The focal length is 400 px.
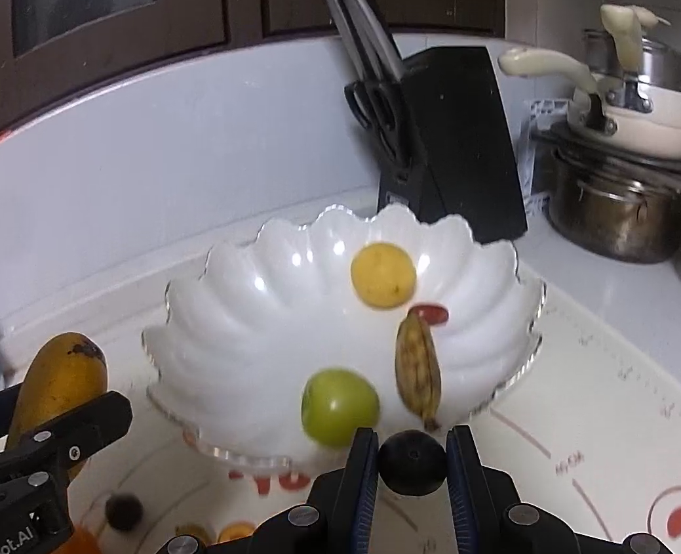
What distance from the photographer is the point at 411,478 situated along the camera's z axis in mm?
102

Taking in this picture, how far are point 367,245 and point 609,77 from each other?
339mm

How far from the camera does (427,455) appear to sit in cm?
10.4

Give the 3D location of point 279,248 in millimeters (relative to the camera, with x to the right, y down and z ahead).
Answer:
(-59, -28, 391)

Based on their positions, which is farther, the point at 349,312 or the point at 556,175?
the point at 556,175

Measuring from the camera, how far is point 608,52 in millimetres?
345

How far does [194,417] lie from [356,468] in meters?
0.163

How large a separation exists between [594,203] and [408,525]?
39.8 centimetres

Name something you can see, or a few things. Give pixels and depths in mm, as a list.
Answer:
- red date [429,313]: 319 mm
- small spotted banana [419,370]: 252 mm
- small dark round fruit [411,464]: 103 mm
- yellow round fruit [383,276]: 329 mm
- black knife block [447,142]: 360 mm
- green apple [339,405]: 218 mm

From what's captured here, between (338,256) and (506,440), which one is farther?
(338,256)

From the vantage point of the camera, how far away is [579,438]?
0.219 meters

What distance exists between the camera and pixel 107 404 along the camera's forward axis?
13.5cm

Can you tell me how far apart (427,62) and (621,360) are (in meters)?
0.315

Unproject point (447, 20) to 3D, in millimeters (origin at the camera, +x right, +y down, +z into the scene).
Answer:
(133, -375, 485)

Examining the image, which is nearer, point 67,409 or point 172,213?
point 67,409

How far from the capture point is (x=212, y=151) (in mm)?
404

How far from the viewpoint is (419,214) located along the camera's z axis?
0.388 metres

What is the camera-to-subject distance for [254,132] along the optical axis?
0.412 metres
